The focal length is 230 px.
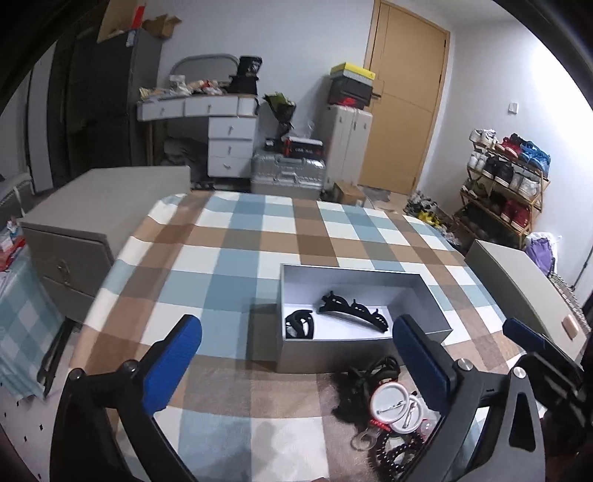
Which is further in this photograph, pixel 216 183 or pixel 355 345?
pixel 216 183

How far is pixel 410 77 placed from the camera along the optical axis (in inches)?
60.36

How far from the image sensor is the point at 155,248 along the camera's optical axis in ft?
1.069

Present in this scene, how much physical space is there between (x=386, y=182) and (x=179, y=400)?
251.4cm

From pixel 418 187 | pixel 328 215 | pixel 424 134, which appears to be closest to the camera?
pixel 328 215

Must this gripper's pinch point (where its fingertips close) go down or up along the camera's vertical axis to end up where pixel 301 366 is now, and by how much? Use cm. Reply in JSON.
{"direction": "down", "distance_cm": 7.1}

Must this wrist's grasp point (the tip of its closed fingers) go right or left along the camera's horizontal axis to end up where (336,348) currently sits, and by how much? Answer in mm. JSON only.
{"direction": "right", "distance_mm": 34}

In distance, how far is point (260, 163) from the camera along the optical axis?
1.360 meters

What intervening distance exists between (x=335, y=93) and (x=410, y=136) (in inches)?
38.55

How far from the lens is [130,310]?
0.222m

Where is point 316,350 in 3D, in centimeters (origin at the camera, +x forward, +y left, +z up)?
(17.9, -1.6, -8.1)

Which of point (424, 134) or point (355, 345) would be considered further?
point (424, 134)

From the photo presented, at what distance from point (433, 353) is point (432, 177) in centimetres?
258.5

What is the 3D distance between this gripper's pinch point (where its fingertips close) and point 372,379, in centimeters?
11.2

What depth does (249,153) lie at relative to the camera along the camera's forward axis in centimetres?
153.7

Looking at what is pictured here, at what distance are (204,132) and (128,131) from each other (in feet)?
2.300

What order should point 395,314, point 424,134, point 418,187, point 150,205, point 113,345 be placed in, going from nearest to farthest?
1. point 113,345
2. point 395,314
3. point 150,205
4. point 424,134
5. point 418,187

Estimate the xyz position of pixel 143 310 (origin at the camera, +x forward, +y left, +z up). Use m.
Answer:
(0.228, 0.189, -0.070)

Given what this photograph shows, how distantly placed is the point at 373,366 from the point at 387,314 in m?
0.122

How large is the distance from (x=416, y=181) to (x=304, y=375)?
101.96 inches

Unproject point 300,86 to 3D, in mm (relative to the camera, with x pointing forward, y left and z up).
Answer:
(1612, -33, 1464)

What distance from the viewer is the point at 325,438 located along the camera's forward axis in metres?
0.153

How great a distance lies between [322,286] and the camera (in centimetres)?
26.6

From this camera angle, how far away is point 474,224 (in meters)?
1.276

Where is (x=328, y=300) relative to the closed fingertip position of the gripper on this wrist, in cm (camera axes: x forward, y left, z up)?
(13.9, -3.8, -2.2)

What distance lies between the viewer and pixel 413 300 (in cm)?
27.4

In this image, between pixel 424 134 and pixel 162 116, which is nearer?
pixel 162 116
